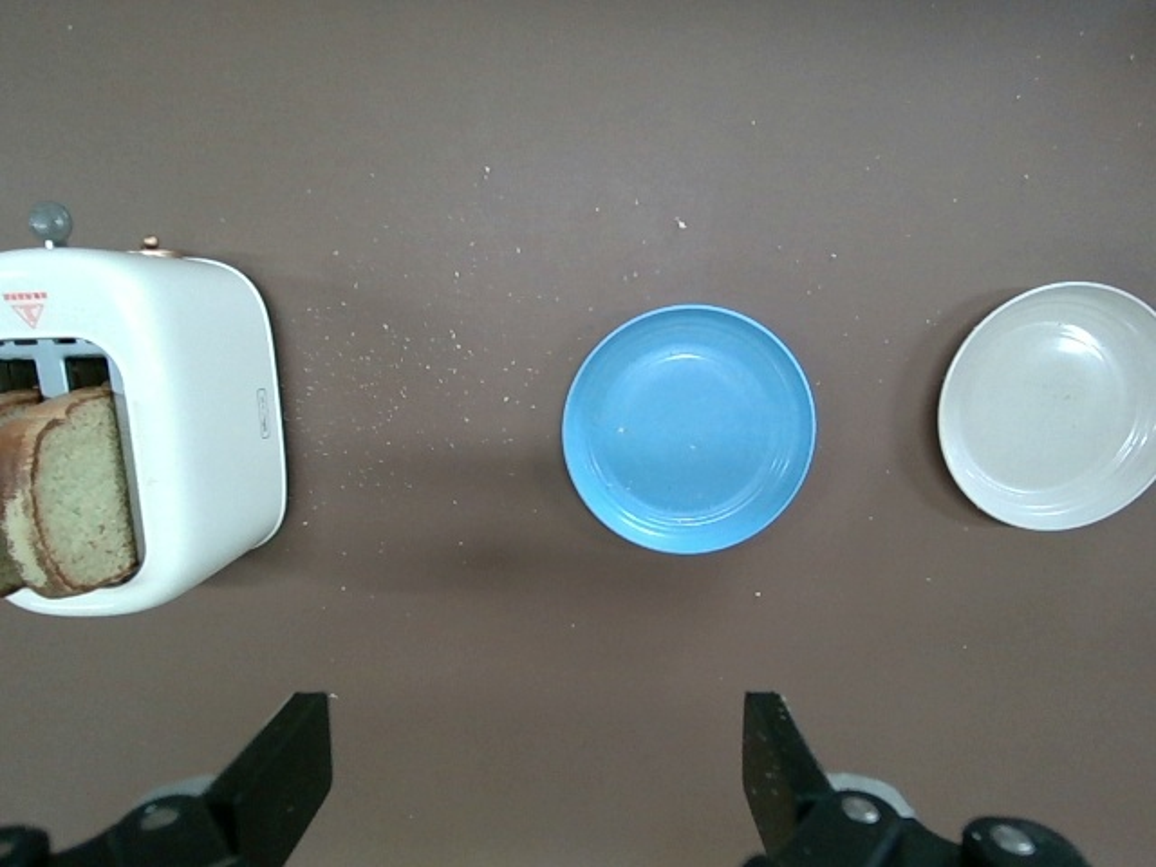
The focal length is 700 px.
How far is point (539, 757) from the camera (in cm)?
62.6
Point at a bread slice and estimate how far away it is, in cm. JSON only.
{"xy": [65, 519], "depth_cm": 36.5}
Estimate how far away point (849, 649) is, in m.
0.609
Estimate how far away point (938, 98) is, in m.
0.528
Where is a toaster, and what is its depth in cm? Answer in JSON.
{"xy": [154, 324], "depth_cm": 40.3}
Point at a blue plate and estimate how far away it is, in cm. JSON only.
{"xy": [689, 419], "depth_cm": 56.3}
